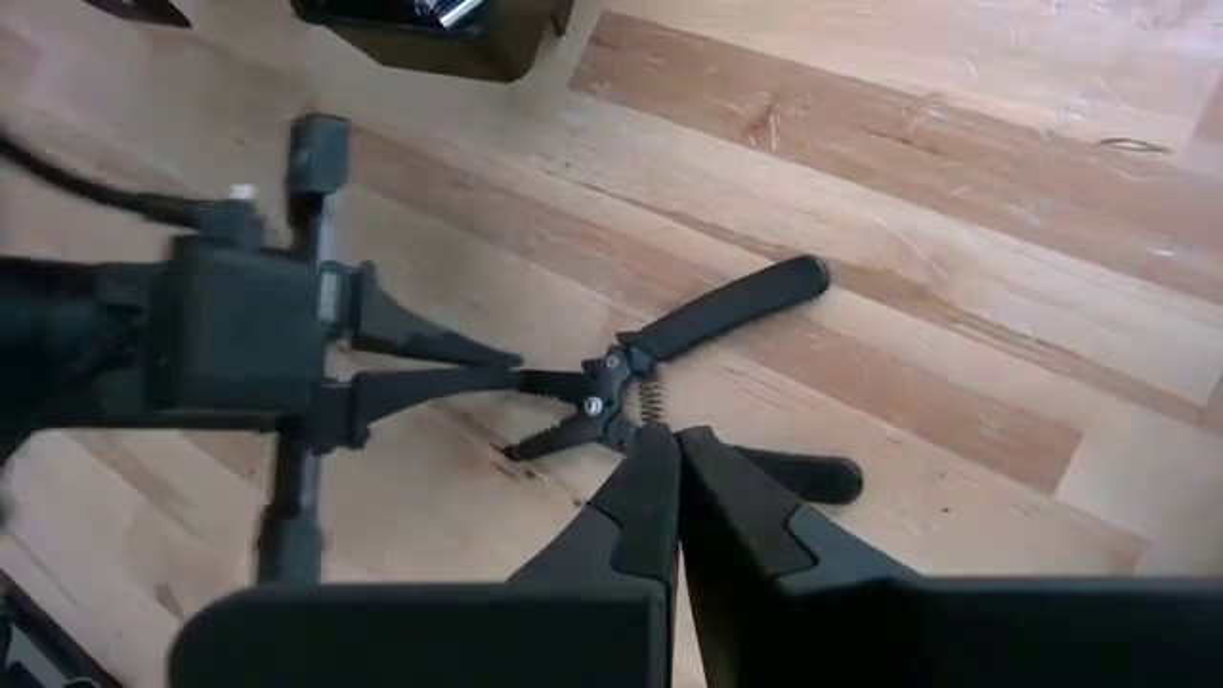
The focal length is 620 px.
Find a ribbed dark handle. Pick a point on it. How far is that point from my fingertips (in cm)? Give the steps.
Where the fingertips would meet: at (682, 450), depth ≈ 10.9 cm
Ribbed dark handle: at (795, 279), depth ≈ 26.0 cm
Forward = object depth - fingertip depth = 26.0 - 10.9 = 15.1 cm
Right of the fingertips ≈ 6.2 cm
Down from the fingertips ≈ -4.5 cm
Total distance = √(forward² + right² + down²) = √(15.1² + 6.2² + (-4.5)²) = 16.9 cm
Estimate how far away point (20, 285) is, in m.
0.186
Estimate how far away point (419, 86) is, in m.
0.339
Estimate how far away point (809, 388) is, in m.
0.260
